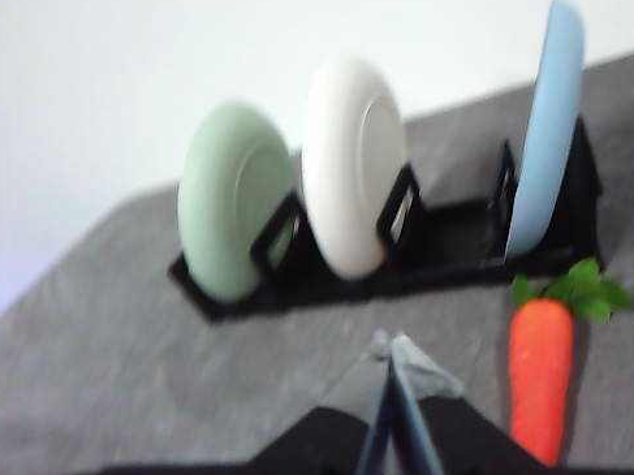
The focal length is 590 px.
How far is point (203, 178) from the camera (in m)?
0.477
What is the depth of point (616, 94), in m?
0.647
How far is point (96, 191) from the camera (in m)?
1.070
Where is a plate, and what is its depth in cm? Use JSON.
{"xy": [238, 176], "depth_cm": 51.7}
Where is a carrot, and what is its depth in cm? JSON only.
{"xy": [542, 324], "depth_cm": 37.9}
